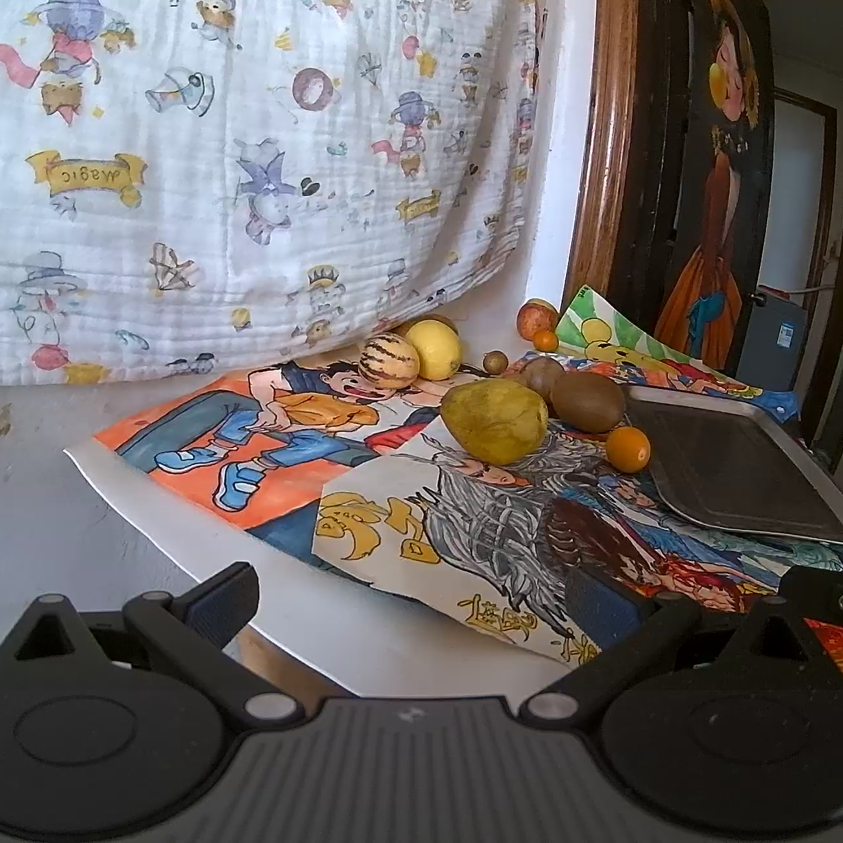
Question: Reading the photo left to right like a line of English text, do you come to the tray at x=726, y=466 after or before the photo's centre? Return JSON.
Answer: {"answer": "after"}

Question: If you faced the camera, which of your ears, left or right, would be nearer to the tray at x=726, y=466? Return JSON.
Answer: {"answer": "left"}

